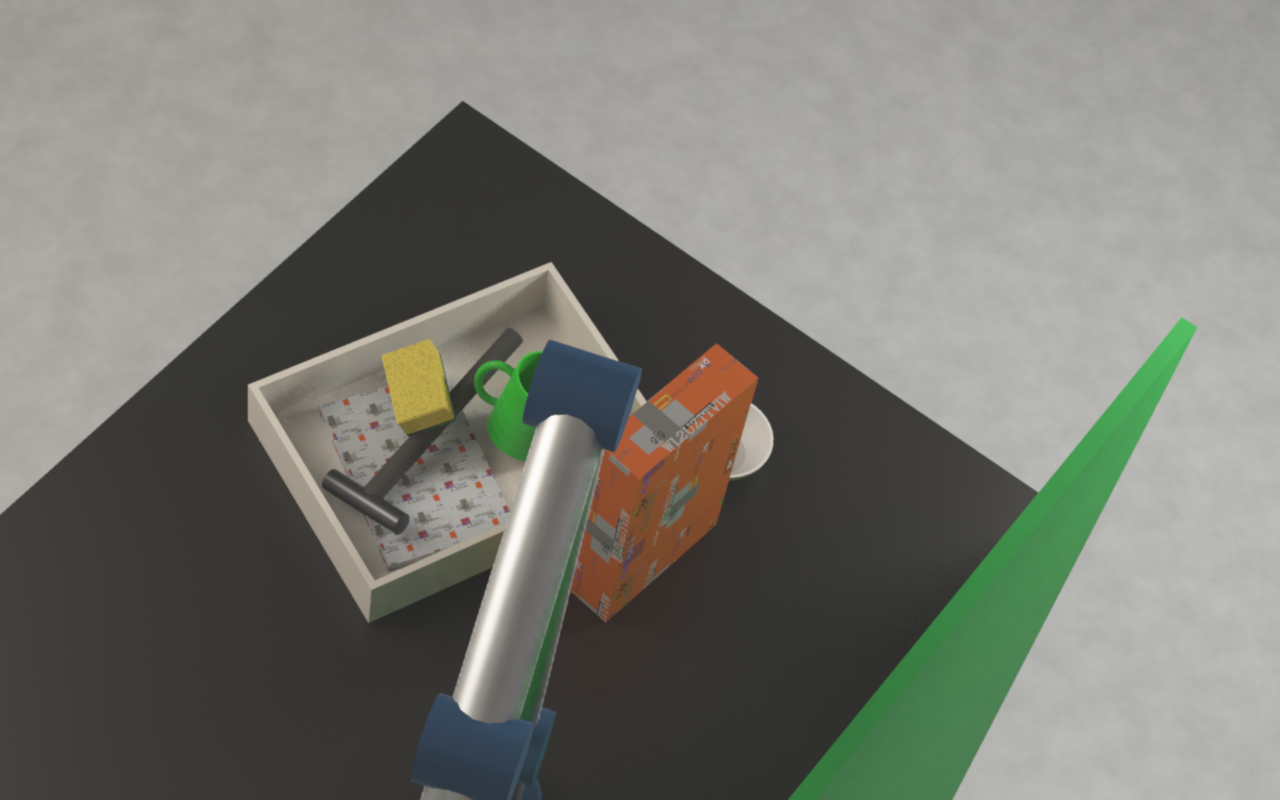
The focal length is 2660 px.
the box at (663,481) observed depth - 2.8m
camera-to-sponge at (418,387) distance - 3.0m
the book at (429,490) distance from viewpoint - 3.0m
closer one (the hammer at (412,449), pixel (325,178)) - the hammer at (412,449)
camera distance difference pixel (821,491) vs pixel (522,679) - 0.9m
pixel (688,531) depth (from camera) - 3.0m
pixel (419,337) depth estimate - 3.1m
direct distance the box at (663,481)–the book at (429,490) - 0.4m
